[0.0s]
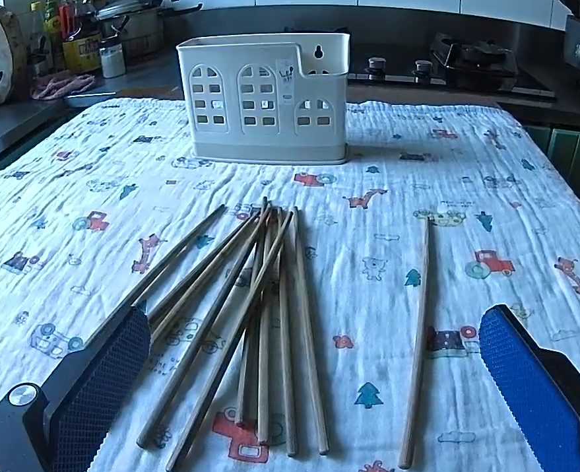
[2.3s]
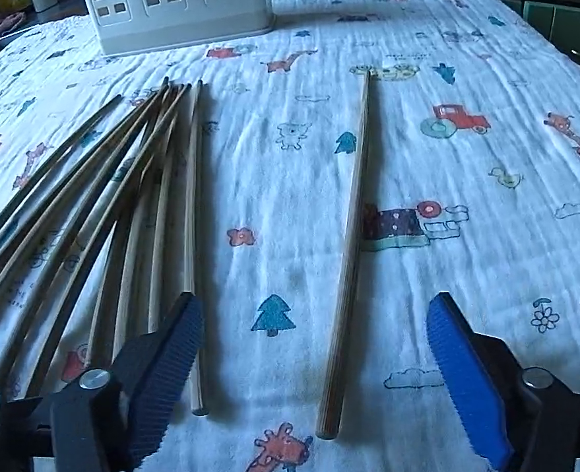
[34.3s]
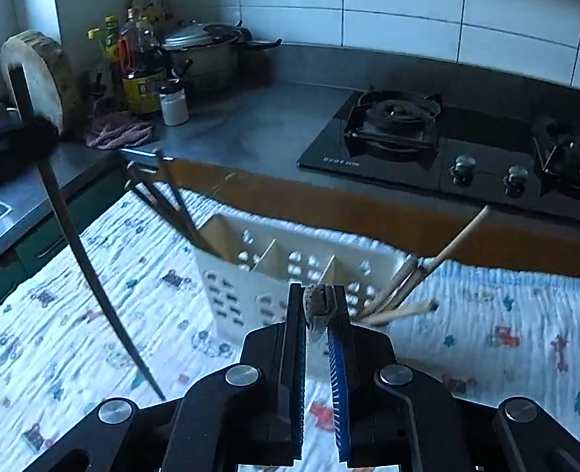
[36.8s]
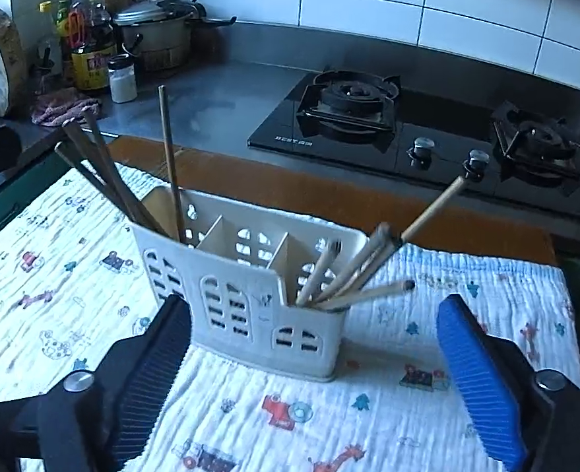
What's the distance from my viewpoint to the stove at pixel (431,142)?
70.8 centimeters

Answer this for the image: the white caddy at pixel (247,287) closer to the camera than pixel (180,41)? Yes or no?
yes

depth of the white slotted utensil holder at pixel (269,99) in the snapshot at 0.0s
42.9 centimeters

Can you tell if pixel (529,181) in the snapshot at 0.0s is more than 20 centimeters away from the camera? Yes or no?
yes

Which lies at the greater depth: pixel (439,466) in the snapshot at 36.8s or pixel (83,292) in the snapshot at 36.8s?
pixel (83,292) in the snapshot at 36.8s

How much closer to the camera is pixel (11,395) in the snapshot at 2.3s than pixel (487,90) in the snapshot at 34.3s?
79.6 centimeters

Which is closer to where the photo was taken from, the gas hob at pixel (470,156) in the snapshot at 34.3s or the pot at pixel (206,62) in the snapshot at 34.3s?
the gas hob

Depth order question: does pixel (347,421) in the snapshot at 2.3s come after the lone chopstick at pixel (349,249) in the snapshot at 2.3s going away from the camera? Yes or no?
no

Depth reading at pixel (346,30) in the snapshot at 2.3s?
34.3 centimeters

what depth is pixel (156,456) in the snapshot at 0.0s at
19.8 centimeters

